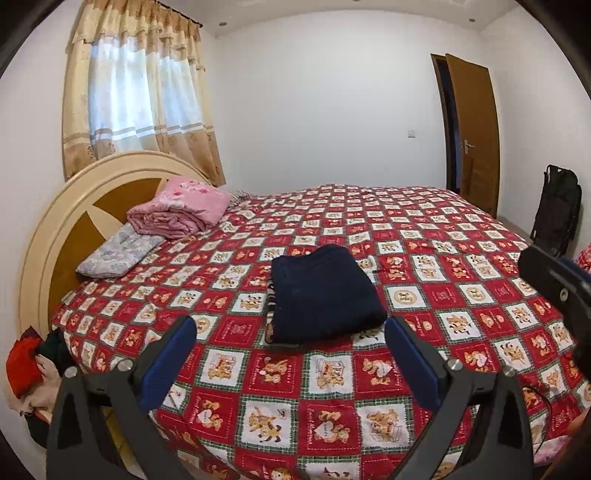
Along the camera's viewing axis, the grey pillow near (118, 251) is 0.838 m out.
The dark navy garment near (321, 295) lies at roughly 0.416 m from the camera.
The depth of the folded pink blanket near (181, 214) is 1.029 m.
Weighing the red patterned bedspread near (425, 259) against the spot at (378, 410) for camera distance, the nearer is the spot at (378, 410).
